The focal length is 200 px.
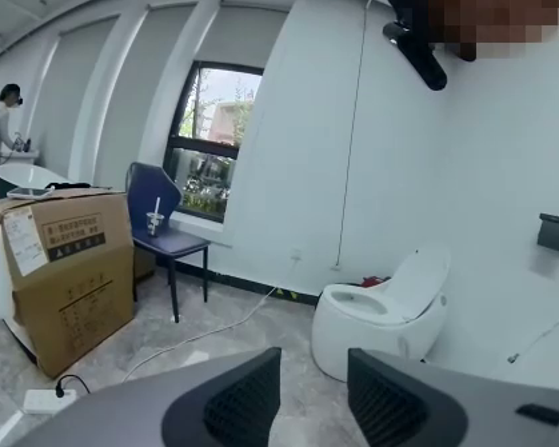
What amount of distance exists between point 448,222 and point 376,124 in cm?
90.7

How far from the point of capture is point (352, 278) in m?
1.532

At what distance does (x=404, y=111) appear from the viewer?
134.5cm

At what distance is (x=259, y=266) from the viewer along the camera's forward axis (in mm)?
1595

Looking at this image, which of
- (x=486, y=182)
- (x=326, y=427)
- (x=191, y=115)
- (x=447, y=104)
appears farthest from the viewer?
(x=191, y=115)

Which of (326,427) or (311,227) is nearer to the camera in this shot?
(326,427)

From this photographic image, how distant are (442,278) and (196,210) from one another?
6.674 feet

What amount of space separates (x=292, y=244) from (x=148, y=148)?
1476 millimetres

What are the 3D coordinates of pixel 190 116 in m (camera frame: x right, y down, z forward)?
(-0.876, -1.038, 1.840)

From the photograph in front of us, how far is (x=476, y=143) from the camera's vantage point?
3.158 ft

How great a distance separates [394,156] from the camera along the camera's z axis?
4.579 ft

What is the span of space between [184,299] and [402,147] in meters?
1.955

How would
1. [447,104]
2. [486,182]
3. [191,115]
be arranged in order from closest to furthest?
1. [486,182]
2. [447,104]
3. [191,115]

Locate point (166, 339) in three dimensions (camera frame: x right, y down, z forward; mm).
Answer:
(-600, 568, 879)

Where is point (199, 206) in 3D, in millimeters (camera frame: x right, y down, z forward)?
(-791, -180, 1981)

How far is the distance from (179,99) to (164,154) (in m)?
0.533

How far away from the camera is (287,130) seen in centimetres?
146.3

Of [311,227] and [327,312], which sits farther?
[311,227]

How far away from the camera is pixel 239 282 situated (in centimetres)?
160.2

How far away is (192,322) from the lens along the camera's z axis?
1068 mm

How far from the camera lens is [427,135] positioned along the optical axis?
1341 millimetres

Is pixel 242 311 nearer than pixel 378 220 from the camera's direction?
Yes

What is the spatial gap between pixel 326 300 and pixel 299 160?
1.033 meters
